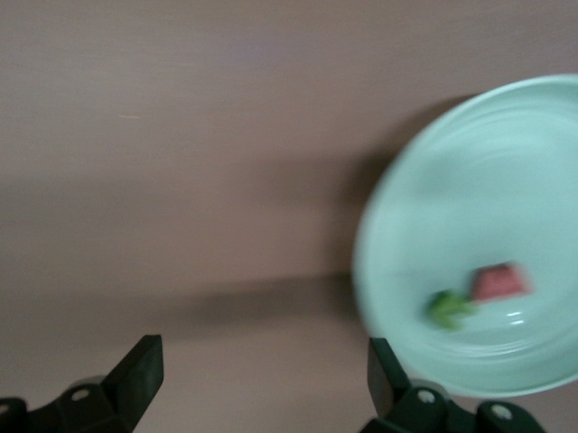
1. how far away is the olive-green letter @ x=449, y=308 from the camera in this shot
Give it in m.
0.231
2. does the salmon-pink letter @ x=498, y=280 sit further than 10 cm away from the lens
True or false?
true
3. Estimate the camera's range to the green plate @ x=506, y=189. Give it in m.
0.215
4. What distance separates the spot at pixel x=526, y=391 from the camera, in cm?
22.8
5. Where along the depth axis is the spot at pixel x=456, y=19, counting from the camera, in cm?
19.3
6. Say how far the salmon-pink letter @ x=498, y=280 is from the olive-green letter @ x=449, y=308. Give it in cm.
3.7
